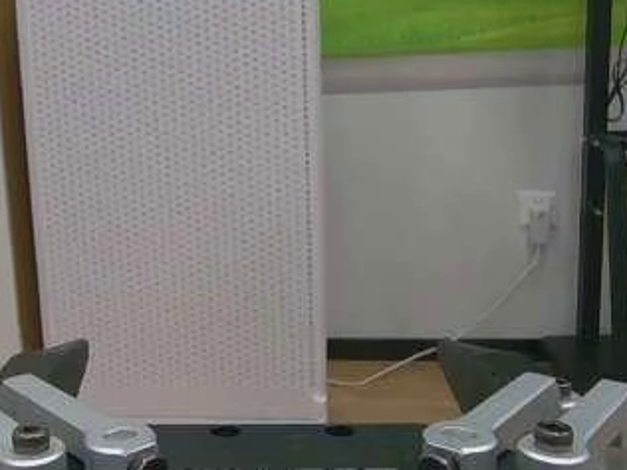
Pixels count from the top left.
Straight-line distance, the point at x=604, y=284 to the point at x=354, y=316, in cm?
60.8 cm
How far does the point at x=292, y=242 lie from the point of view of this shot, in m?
1.470 m
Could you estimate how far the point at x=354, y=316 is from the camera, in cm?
207.1 cm
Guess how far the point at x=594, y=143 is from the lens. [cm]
176.5 cm
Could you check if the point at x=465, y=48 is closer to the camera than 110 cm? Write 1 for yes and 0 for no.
0
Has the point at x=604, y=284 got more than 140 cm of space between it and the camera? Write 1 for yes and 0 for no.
1
